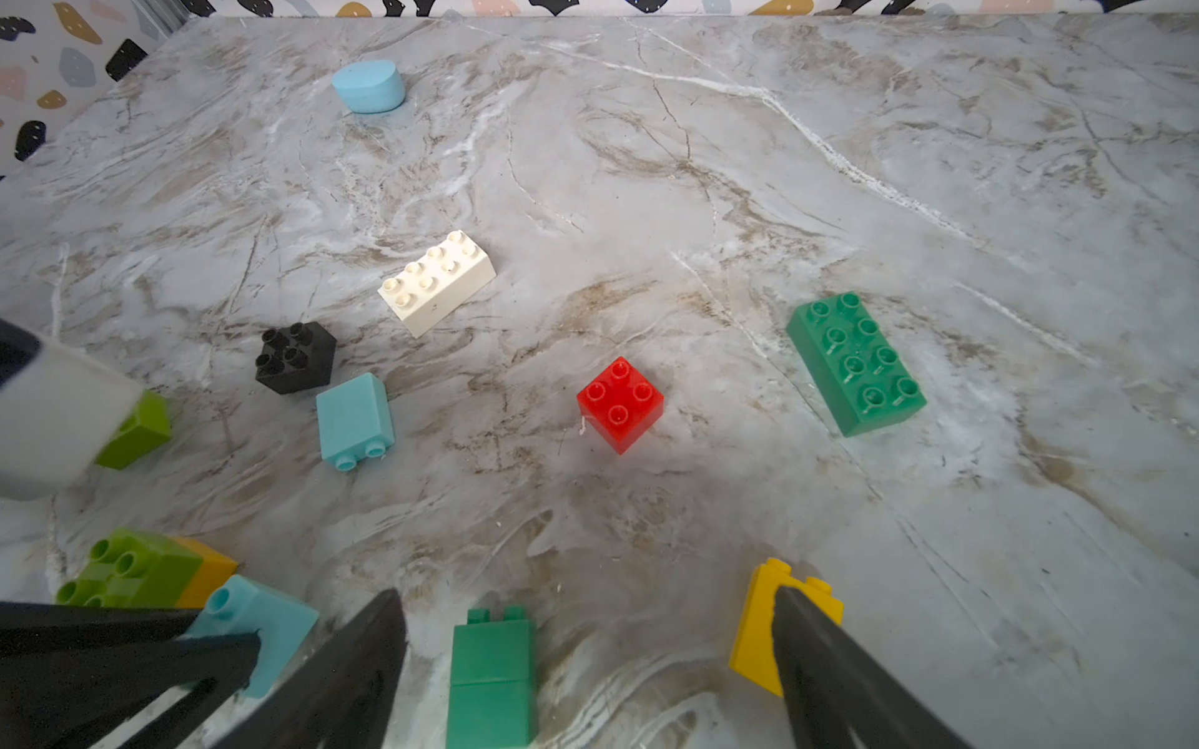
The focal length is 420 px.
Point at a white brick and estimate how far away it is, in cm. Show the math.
Location: (439, 282)
Edge pixels: (395, 314), (480, 247)
Apparent span = √((480 - 395)² + (314 - 247)²) = 108 px
Real span ≈ 6.3 cm
Depth = focal length × real span / apparent span = 420 × 6.3 / 108 = 24.5 cm
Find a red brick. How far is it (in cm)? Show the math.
Location: (619, 402)
Edge pixels: (596, 378), (646, 430)
Apparent span = √((646 - 596)² + (430 - 378)²) = 72 px
Real span ≈ 3.4 cm
Depth = focal length × real span / apparent span = 420 × 3.4 / 72 = 19.8 cm
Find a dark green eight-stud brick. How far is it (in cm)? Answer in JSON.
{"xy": [856, 364], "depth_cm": 20.0}
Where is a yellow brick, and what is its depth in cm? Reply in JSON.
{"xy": [755, 621], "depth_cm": 16.3}
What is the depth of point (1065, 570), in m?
0.172
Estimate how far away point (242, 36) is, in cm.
49.0
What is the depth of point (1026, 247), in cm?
24.3
